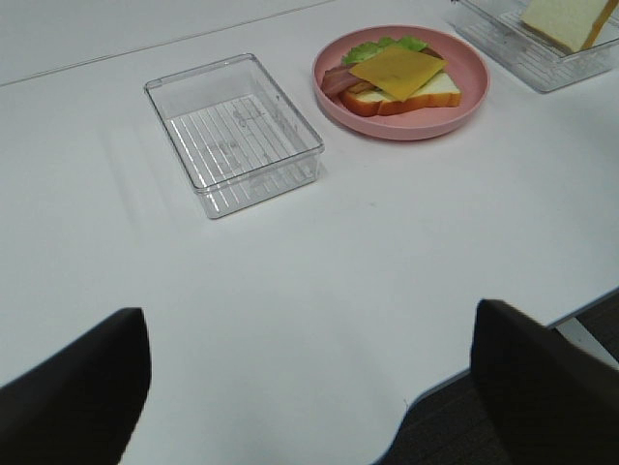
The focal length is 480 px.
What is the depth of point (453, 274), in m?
0.42
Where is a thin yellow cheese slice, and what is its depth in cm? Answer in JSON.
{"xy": [398, 70], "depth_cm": 56.7}
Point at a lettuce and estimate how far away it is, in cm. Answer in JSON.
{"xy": [364, 50], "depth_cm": 60.8}
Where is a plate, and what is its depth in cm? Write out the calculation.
Pixel: (424, 123)
Edges: (313, 82), (488, 82)
Size in pixels = 488 − 313 = 175 px
True size ≈ 20.5 cm
Distance from the camera = focal length × true size / size in pixels = 480 × 20.5 / 175 = 56.2 cm
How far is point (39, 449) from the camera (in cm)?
7.4
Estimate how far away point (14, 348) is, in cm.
38.2
